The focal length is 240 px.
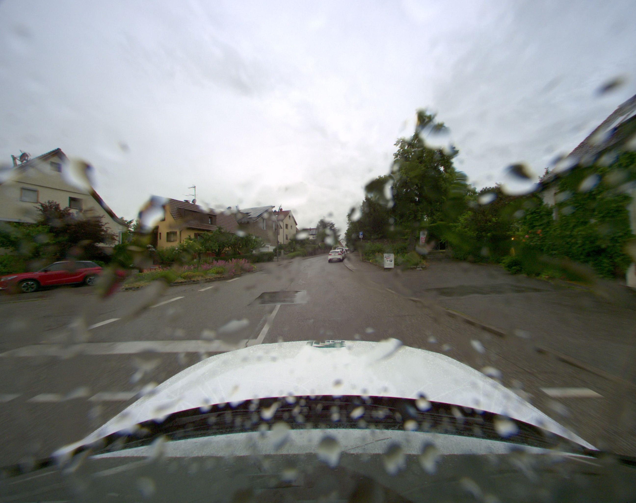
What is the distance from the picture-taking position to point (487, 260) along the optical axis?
58.1ft

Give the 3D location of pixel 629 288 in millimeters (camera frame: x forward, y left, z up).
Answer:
(6740, -8707, -1077)

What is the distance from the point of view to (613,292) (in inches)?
261

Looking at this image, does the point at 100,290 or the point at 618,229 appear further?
the point at 100,290

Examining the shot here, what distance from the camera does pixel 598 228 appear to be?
7549 millimetres

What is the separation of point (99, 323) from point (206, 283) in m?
7.18

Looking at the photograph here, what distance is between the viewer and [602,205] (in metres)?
7.35

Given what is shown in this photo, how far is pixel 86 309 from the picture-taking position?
7478mm

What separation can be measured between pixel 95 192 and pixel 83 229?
5.14 m

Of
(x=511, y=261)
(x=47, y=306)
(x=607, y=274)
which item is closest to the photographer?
(x=607, y=274)

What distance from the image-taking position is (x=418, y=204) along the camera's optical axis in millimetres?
20960

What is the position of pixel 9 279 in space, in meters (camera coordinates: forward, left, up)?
(12.03, 15.83, -1.47)

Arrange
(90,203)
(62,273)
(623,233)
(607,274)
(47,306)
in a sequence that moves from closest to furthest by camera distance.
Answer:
(623,233)
(607,274)
(47,306)
(62,273)
(90,203)

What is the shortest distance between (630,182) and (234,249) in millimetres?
29385

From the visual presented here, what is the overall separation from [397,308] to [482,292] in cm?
299

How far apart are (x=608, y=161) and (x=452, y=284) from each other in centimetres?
569

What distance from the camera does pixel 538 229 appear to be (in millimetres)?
10337

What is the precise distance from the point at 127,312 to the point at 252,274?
390 inches

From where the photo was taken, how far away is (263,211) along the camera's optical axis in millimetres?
47031

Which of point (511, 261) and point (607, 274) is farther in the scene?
point (511, 261)

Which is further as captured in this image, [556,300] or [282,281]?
[282,281]

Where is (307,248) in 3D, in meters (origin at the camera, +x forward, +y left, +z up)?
(55.53, 3.52, 0.32)

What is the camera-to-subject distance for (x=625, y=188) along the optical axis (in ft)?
22.7
